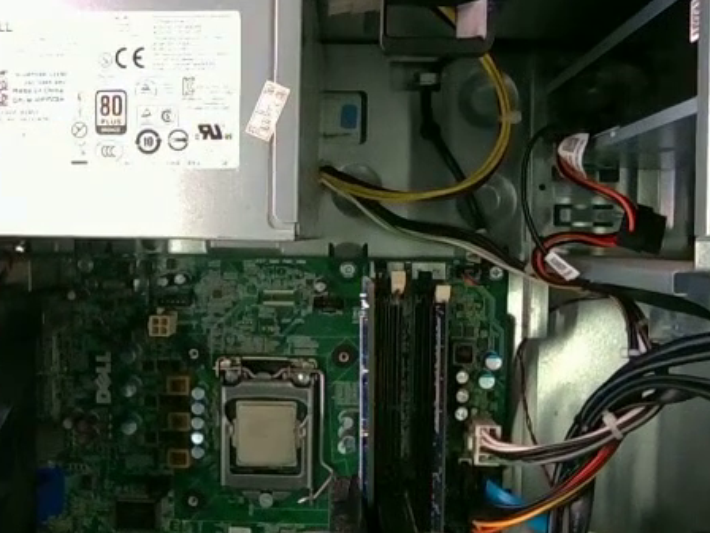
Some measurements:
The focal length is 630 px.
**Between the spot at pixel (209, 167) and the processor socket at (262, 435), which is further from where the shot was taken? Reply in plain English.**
The processor socket at (262, 435), I'd say.

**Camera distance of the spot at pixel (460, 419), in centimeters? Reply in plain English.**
Its depth is about 30.4 cm.

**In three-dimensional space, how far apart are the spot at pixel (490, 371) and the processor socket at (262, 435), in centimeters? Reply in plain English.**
approx 11.6 cm

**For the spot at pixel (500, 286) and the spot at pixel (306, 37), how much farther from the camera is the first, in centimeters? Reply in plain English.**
Just about 13.0 cm.

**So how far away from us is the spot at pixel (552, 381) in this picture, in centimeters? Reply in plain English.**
It's about 32.9 cm away.

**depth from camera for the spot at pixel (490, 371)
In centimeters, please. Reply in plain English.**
Maybe 31.2 cm.

